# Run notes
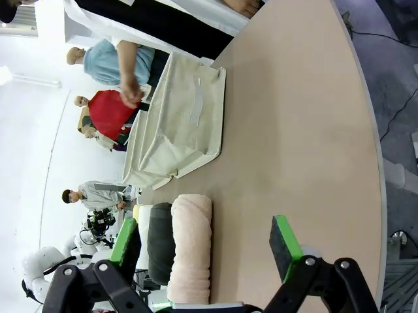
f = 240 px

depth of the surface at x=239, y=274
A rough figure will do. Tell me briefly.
About 335 mm.
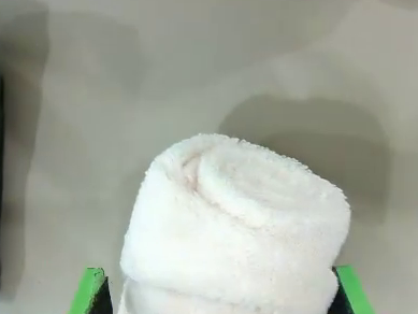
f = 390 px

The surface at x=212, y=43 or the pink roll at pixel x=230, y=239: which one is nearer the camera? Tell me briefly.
Should be the pink roll at pixel x=230, y=239.
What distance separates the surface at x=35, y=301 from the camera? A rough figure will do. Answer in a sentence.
The depth is 244 mm.
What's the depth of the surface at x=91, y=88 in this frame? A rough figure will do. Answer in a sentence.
That's 190 mm.
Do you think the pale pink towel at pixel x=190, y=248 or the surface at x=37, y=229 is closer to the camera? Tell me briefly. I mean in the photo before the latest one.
the pale pink towel at pixel x=190, y=248
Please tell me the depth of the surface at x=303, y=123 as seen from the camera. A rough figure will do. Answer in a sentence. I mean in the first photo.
The depth is 277 mm.
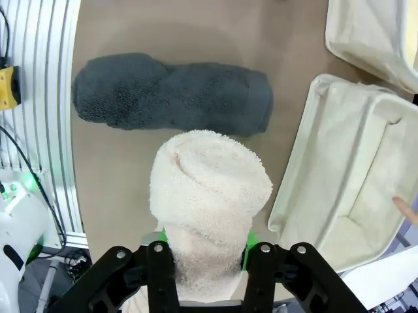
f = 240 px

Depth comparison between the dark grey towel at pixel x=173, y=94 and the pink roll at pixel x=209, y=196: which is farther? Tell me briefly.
Farther: the dark grey towel
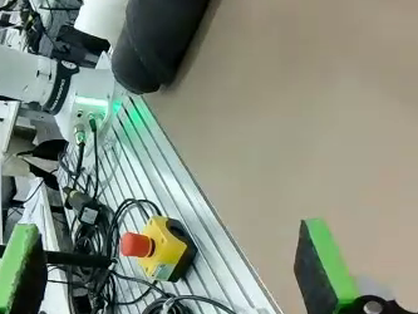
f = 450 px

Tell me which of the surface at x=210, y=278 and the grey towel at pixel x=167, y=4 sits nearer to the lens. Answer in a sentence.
It's the grey towel at pixel x=167, y=4.
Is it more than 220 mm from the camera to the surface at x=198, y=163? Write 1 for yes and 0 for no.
1
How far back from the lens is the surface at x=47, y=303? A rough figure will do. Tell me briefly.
Roughly 1038 mm.
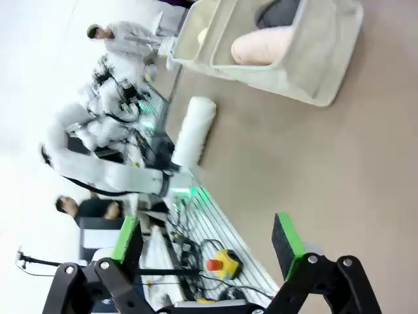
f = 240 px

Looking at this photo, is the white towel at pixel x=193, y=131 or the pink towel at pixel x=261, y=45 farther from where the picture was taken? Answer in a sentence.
The farther one is the white towel.
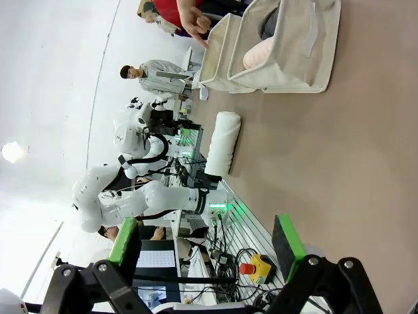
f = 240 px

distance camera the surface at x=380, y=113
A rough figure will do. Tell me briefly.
About 283 mm.
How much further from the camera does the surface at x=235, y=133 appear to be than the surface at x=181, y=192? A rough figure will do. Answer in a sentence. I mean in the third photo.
It's 142 mm farther away.
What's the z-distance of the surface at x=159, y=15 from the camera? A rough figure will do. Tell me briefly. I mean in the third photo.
235 mm from the camera.
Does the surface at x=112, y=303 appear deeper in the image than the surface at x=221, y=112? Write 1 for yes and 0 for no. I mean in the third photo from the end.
1
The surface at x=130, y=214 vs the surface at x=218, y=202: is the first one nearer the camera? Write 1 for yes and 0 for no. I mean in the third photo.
0
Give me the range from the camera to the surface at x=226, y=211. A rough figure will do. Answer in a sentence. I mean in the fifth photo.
The surface at x=226, y=211 sits about 579 mm away.
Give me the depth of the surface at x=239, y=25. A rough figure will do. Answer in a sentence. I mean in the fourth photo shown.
That's 456 mm.
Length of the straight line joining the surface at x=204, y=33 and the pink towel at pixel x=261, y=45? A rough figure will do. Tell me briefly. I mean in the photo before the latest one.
Best guess: 416 mm.
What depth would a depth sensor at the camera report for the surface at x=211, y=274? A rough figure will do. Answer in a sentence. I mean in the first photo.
It's roughly 411 mm from the lens.
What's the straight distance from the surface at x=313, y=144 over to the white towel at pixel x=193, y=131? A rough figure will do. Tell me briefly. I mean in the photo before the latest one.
About 380 mm apart.
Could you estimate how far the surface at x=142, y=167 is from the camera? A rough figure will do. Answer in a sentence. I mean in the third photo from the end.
The surface at x=142, y=167 sits about 868 mm away.
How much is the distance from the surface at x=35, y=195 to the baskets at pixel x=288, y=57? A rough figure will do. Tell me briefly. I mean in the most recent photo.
5555 mm or so.
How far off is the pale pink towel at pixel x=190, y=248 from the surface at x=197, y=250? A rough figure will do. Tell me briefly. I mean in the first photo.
Around 13 mm.
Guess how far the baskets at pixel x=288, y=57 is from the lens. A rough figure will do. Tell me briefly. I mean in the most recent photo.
Roughly 378 mm.
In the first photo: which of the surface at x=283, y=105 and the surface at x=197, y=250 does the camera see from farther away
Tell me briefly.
The surface at x=197, y=250.
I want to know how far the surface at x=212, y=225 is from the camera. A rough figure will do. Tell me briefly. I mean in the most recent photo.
1130 mm from the camera.
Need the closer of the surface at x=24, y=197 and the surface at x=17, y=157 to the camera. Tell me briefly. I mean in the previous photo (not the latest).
The surface at x=24, y=197, by the look of it.
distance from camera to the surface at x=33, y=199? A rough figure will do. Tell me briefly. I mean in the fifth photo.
3293 mm.
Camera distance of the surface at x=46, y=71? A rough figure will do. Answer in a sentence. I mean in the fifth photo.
It's about 3810 mm away.
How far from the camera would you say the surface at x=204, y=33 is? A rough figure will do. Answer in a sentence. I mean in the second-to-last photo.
It's 753 mm away.
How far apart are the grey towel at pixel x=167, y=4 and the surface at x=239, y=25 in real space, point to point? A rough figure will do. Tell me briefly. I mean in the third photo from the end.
Best guess: 86 mm.
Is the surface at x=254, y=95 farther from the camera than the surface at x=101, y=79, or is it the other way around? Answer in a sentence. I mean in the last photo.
I'd go with the surface at x=101, y=79.
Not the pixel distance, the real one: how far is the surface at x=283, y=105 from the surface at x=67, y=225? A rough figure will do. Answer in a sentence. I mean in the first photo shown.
That's roughly 5235 mm.
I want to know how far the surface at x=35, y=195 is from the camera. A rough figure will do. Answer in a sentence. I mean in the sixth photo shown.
Its depth is about 4244 mm.
